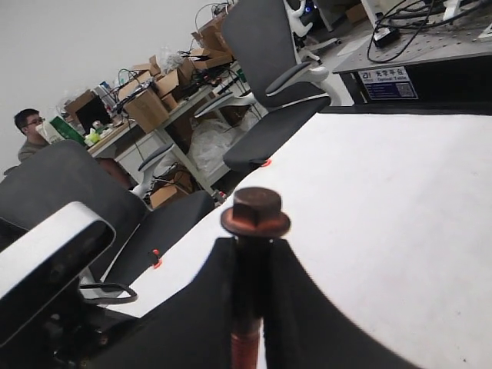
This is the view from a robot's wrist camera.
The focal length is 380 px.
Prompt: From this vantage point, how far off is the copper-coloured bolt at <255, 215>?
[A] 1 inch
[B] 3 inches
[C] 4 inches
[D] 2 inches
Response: C

